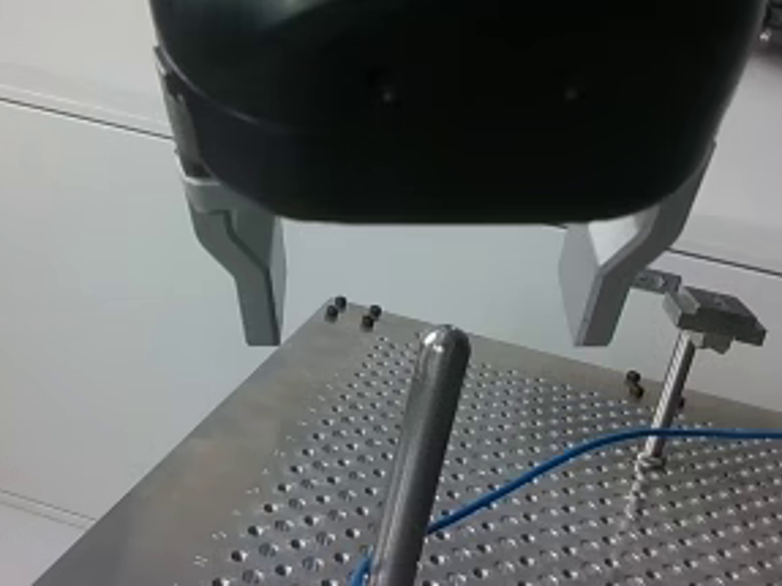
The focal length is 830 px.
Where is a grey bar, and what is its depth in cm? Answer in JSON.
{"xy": [442, 363], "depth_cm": 18.3}
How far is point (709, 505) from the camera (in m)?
0.473
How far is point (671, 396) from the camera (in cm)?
50.6
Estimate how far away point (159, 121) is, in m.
1.218
